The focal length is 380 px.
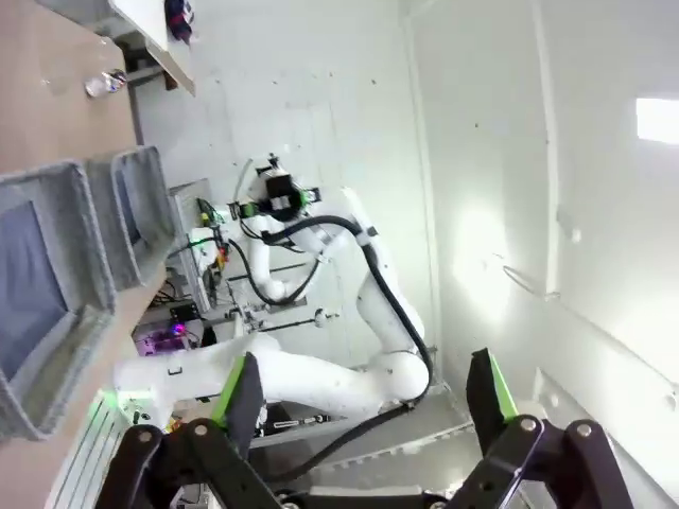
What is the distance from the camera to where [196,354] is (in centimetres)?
79.7

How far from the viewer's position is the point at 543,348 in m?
2.381

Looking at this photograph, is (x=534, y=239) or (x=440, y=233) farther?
(x=440, y=233)

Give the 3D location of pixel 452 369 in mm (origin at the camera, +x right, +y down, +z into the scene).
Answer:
(1219, 1221, 4078)

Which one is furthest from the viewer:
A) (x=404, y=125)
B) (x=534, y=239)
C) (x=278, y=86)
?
(x=404, y=125)

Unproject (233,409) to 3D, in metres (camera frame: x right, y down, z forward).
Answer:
(-0.034, 0.047, 0.111)

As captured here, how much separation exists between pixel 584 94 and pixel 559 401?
1968mm

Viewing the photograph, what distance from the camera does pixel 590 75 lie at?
144.0 cm

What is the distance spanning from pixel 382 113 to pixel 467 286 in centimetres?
180.7

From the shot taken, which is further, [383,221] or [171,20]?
[383,221]

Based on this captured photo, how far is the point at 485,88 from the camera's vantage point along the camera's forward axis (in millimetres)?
2357

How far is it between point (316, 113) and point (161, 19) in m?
2.327

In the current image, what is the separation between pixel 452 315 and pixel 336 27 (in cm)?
307.6

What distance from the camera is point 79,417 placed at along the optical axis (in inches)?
15.57

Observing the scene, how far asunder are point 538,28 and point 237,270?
2.451m

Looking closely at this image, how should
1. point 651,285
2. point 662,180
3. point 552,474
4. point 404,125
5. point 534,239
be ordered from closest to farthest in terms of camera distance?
point 552,474, point 662,180, point 651,285, point 534,239, point 404,125

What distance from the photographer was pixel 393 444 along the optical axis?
10.799 ft

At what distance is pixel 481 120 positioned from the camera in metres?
2.519

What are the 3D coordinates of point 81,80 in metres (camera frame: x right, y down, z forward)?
(-0.451, -0.311, 0.498)

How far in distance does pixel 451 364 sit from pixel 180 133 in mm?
3653

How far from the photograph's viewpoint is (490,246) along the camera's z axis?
2847mm

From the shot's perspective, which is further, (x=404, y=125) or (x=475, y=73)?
(x=404, y=125)

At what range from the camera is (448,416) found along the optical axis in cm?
355.2
